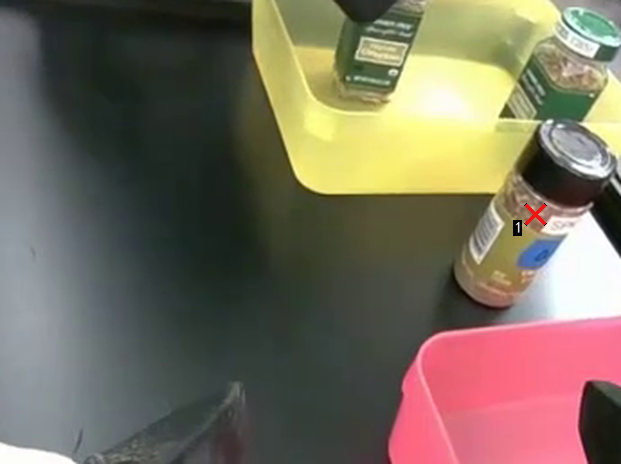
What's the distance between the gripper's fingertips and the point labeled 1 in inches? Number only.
8.2
